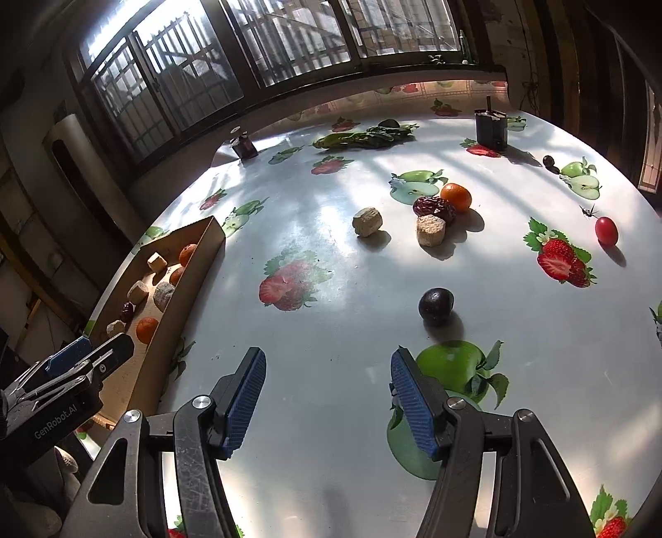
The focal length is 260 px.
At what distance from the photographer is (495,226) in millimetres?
203

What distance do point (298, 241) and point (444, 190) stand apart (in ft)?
0.544

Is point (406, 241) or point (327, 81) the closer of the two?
point (406, 241)

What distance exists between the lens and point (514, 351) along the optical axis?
13.1 centimetres

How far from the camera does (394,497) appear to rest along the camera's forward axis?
0.102 metres

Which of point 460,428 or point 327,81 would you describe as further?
point 327,81

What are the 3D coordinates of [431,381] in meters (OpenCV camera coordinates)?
(0.040, 0.036, 0.086)

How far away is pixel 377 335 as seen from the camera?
176 millimetres

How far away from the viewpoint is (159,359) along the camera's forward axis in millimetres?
201

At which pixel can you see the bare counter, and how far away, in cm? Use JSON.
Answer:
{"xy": [331, 232], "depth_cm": 27.0}

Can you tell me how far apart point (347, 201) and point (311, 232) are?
0.064 m

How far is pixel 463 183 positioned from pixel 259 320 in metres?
0.279

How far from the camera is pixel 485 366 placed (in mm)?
134

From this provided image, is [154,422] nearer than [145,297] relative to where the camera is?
Yes

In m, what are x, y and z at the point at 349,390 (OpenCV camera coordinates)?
(0.015, 0.068, 0.156)

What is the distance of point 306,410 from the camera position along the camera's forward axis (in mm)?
154

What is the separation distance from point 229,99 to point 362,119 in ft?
3.938

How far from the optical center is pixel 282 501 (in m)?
0.115

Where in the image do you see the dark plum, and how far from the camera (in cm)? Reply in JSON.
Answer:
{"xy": [435, 305], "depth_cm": 15.7}
